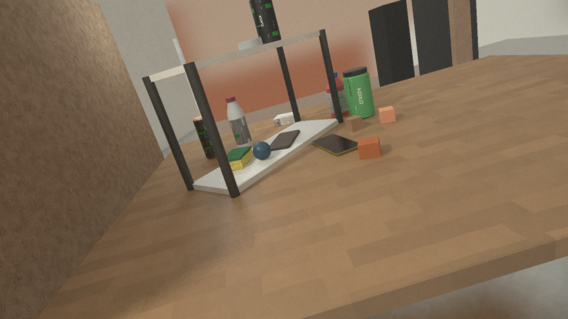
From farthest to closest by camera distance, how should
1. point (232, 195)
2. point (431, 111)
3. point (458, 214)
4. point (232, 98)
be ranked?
point (232, 98), point (431, 111), point (232, 195), point (458, 214)

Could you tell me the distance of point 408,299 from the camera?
335 mm

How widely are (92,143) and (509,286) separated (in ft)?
4.33

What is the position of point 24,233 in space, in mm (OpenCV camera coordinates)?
(-453, 130, 540)

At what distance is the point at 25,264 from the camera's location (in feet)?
1.72

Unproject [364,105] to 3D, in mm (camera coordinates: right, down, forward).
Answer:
(242, -162, 923)

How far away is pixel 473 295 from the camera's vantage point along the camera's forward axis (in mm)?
991

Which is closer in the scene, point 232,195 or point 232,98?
point 232,195

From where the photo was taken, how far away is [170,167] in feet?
3.31

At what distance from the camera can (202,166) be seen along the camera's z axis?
3.046 ft

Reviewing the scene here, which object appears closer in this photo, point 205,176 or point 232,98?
point 205,176

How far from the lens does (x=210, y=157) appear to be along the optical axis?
3.159 feet

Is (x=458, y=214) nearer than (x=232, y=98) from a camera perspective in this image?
Yes

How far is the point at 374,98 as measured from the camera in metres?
1.16

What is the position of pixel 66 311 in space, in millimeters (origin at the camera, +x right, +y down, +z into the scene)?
(-310, 216, 440)

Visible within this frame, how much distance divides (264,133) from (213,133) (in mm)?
512

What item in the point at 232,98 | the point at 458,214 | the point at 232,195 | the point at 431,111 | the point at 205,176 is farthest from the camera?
the point at 232,98

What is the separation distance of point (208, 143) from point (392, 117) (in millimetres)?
541

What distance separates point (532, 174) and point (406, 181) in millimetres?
172

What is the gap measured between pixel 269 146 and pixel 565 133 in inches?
22.77

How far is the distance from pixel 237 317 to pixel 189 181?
0.46 metres

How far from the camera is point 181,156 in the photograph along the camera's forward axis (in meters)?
0.73

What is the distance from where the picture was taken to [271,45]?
2.402 ft
